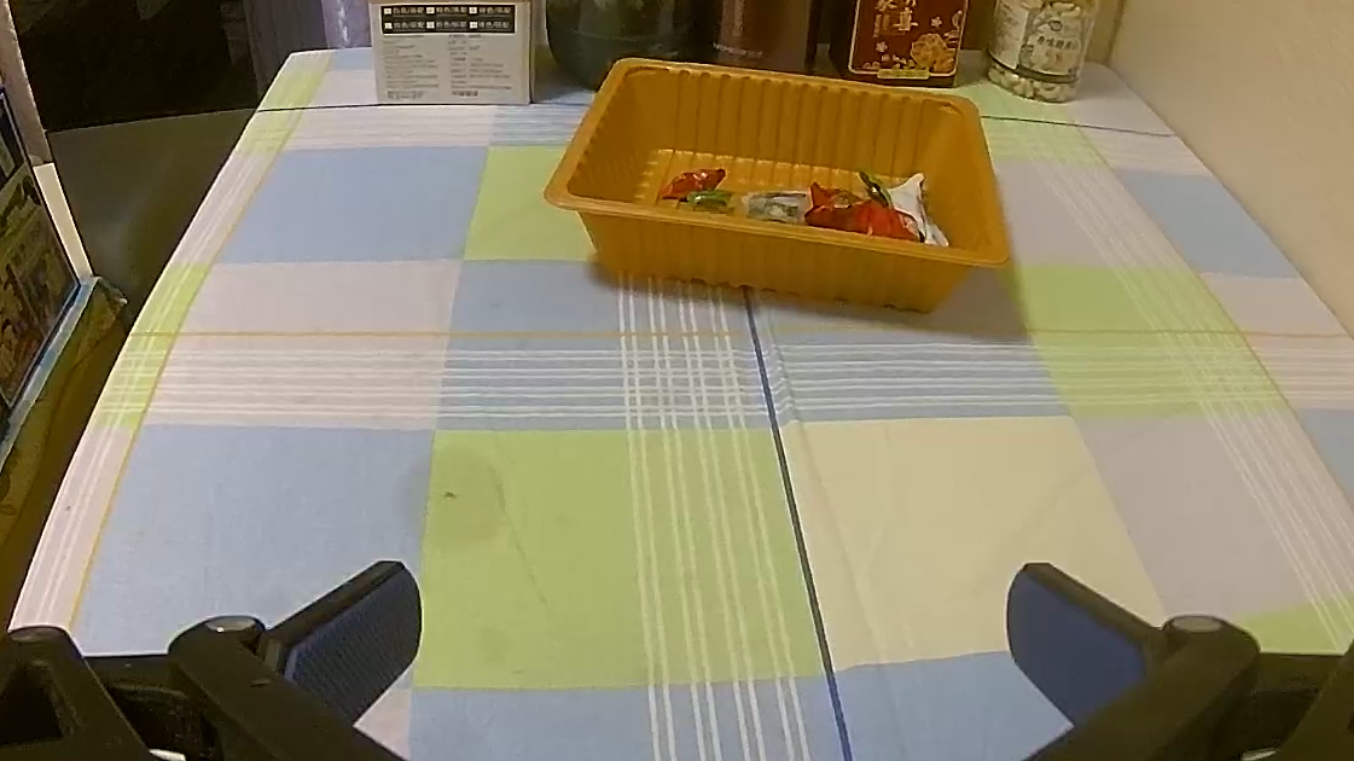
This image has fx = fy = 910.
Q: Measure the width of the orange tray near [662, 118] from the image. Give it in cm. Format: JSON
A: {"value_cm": 27.4}
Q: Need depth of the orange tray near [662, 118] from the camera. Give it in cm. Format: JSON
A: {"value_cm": 67.6}
